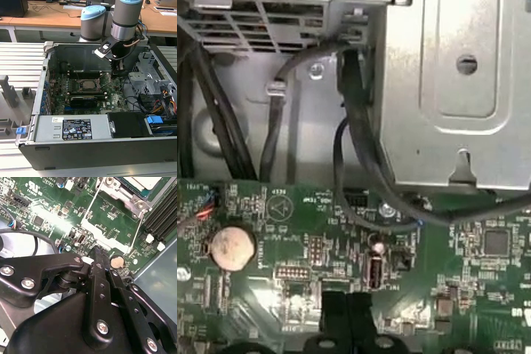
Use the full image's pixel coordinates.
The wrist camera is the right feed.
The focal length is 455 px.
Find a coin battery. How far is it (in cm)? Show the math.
Pixel: (232, 247)
Edge pixels: (215, 264), (247, 232)
Span in the image = √((247 − 215)² + (264 − 232)²) = 45 px
Real span ≈ 2.0 cm
Distance = focal length × real span / span in the image = 455 × 2.0 / 45 = 20.2 cm
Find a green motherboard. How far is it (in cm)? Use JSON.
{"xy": [496, 251], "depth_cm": 21.1}
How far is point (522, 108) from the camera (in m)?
0.131
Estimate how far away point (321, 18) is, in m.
0.155
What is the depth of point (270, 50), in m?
0.214
